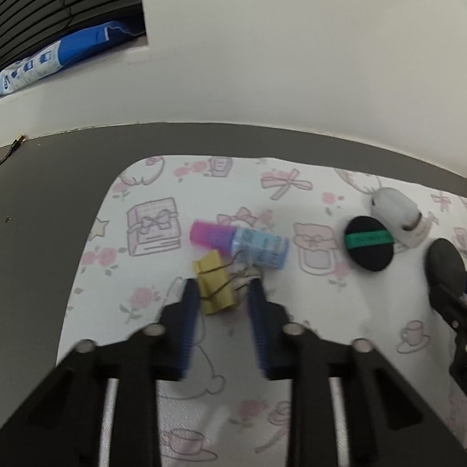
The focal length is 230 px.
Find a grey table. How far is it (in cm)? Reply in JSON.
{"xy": [29, 240], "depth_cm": 14.8}
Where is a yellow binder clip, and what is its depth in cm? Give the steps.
Position in the image: (214, 288)
Edges: (207, 252), (221, 310)
Apparent size = √((221 - 207)² + (310 - 252)²) = 60 px
True size ≈ 3.3 cm
Depth = focal length · true size / apparent size = 230 · 3.3 / 60 = 12.7 cm
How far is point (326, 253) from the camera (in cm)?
14.2
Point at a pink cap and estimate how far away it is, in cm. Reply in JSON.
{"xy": [210, 236], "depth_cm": 13.5}
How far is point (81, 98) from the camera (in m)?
0.19
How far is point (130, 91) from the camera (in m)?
0.19
